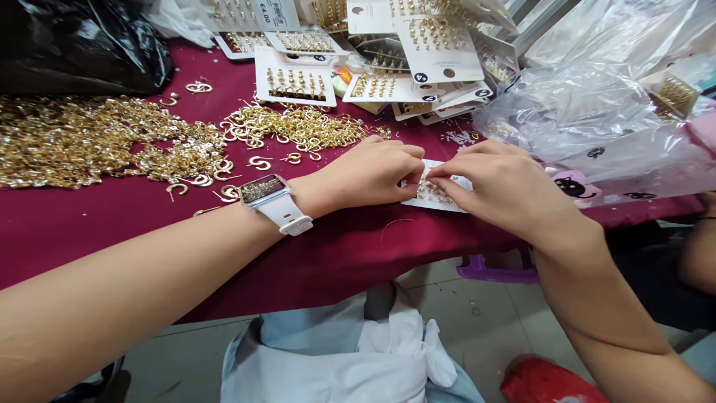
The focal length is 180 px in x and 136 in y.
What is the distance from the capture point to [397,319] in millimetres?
257

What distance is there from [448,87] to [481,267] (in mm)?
1016

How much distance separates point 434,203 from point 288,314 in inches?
9.48

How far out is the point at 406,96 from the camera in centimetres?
20.2

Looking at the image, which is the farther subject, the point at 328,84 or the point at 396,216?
the point at 328,84

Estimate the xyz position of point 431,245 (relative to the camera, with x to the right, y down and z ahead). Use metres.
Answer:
(0.069, 0.059, 0.178)

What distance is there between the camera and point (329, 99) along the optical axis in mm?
209

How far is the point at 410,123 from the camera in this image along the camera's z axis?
0.245 metres

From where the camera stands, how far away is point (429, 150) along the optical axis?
0.240m

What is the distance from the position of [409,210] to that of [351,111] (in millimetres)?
181

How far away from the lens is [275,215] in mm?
102

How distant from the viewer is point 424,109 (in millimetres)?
214

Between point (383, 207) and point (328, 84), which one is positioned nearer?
point (383, 207)

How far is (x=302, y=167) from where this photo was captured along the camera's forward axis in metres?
0.176

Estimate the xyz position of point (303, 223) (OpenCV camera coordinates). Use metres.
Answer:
(-0.037, 0.019, 0.110)

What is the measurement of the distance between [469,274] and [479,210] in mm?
1079

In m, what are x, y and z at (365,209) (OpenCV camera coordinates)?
(0.003, 0.010, 0.174)

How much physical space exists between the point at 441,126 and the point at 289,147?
227mm

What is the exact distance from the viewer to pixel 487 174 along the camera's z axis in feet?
0.407

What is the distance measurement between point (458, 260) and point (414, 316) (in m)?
0.928
